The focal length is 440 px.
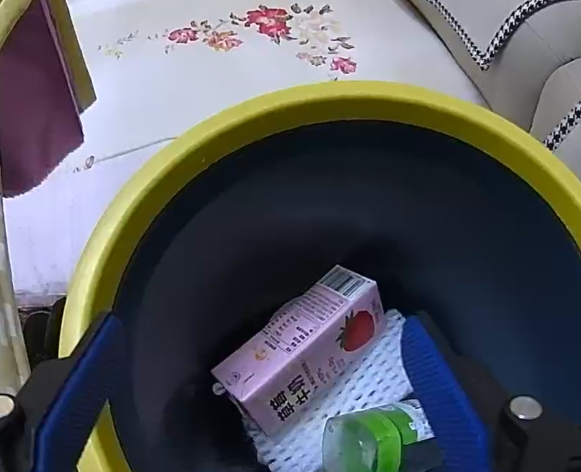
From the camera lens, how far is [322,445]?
278 millimetres

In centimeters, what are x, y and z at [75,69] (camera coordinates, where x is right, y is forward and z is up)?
(-24.0, 42.8, 18.6)

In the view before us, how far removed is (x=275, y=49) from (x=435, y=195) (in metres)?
0.803

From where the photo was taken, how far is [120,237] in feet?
0.547

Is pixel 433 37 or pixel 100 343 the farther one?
pixel 433 37

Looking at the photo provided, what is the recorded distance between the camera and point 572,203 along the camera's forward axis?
0.166 metres

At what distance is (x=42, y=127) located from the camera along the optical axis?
42.4cm

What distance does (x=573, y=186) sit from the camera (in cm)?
16.8

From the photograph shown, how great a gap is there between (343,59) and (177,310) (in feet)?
2.669

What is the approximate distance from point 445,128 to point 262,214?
0.100m

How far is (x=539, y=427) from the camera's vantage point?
69 mm

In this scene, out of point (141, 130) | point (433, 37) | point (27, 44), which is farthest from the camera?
point (433, 37)

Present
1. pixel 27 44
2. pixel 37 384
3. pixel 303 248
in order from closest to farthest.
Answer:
pixel 37 384 < pixel 303 248 < pixel 27 44

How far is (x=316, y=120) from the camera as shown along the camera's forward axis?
0.658ft

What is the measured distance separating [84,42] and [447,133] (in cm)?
109.1

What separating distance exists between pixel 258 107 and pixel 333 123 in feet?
0.120

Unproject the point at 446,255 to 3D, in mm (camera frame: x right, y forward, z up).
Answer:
(92, 250, -12)

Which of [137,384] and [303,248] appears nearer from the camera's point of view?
[137,384]

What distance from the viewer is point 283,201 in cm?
22.6

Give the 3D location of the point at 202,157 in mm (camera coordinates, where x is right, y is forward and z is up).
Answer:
(-38, 188, 34)

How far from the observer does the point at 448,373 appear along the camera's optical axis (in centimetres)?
8.9

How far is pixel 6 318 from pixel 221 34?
0.947m

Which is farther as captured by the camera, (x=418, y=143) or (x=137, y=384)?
(x=418, y=143)
